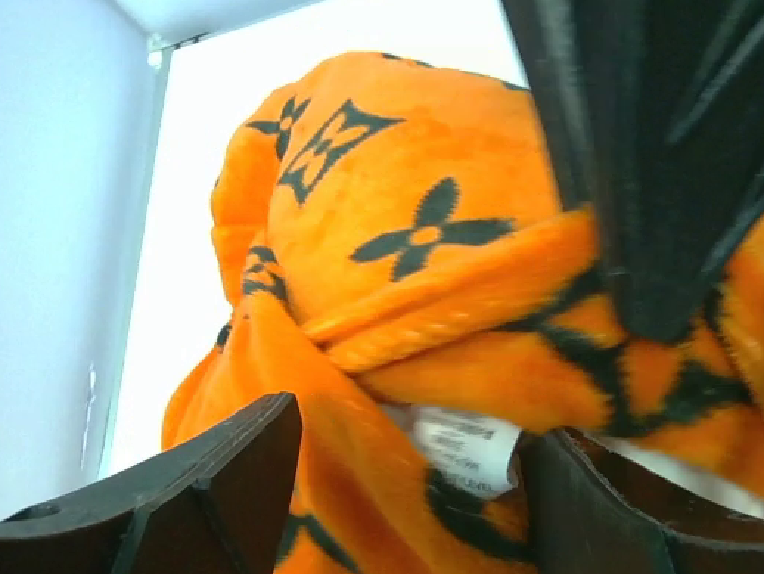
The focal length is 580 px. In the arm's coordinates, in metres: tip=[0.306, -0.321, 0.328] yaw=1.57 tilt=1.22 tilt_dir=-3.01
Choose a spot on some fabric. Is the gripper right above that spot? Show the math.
Fabric: pixel (465, 322)
Where the gripper would land: (402, 399)
Offset right in the picture ≈ 0.026 m
Offset up in the picture ≈ 0.008 m
Picture right, in the arm's axes = (cos(yaw), sin(yaw)) = (cos(1.57), sin(1.57)) = (0.001, 1.000)
Picture up, in the arm's axes = (-sin(yaw), cos(yaw)) = (-1.000, 0.001)
Move = offset right × picture right + offset up × picture up = 0.026 × (0.001, 1.000) + 0.008 × (-1.000, 0.001) = (-0.008, 0.026) m
Goal = tip + move = (0.306, -0.321) + (-0.008, 0.026) = (0.298, -0.295) m
Distance to move = √((-0.008)² + 0.026²) = 0.027 m
Lined up (within 0.02 m)? 0.027 ≥ 0.02, so no
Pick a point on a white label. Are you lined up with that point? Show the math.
White label: pixel (468, 446)
Where the gripper would land: (402, 399)
Offset right in the picture ≈ 0.023 m
Offset up in the picture ≈ -0.015 m
Picture right, in the arm's axes = (cos(yaw), sin(yaw)) = (cos(1.57), sin(1.57)) = (0.001, 1.000)
Picture up, in the arm's axes = (-sin(yaw), cos(yaw)) = (-1.000, 0.001)
Move = offset right × picture right + offset up × picture up = 0.023 × (0.001, 1.000) + (-0.015) × (-1.000, 0.001) = (0.015, 0.023) m
Goal = tip + move = (0.306, -0.321) + (0.015, 0.023) = (0.321, -0.298) m
Distance to move = √(0.015² + 0.023²) = 0.027 m
Lined up (within 0.02 m)? 0.027 ≥ 0.02, so no
